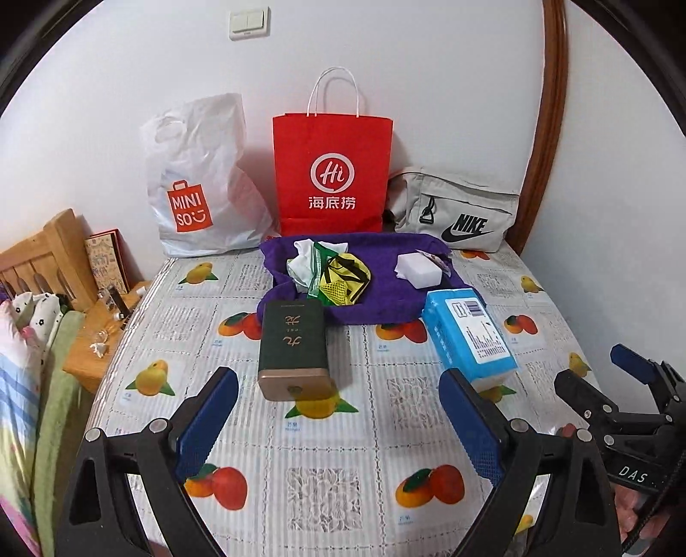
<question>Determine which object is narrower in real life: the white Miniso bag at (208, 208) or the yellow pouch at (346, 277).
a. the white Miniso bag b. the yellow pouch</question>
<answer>b</answer>
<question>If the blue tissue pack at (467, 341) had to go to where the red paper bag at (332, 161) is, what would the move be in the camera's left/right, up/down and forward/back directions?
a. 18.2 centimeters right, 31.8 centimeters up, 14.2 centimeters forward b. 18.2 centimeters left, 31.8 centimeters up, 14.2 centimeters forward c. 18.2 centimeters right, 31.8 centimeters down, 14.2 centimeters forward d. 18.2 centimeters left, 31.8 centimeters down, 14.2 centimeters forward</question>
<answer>b</answer>
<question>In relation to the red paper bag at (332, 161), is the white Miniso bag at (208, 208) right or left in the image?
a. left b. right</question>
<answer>a</answer>
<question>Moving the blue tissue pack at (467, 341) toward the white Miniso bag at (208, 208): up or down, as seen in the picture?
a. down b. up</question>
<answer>b</answer>
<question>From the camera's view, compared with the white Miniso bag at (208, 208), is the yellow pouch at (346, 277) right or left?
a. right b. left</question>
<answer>a</answer>
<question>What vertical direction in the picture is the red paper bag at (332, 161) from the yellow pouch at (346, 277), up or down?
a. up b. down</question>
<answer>a</answer>
